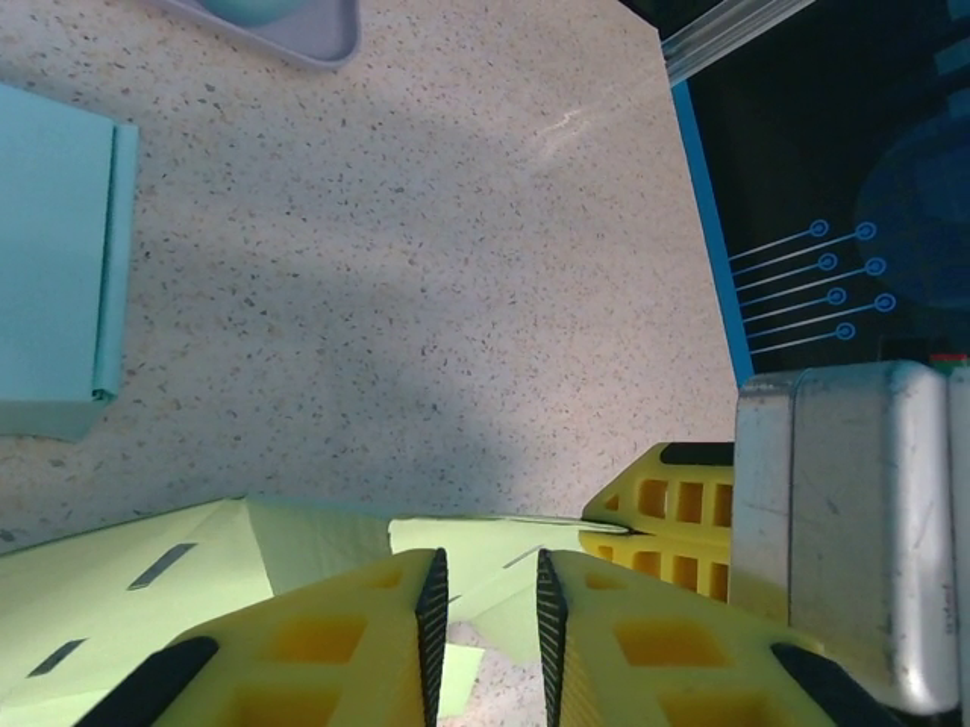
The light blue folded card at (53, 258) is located 177 mm from the end effector's fingertips.
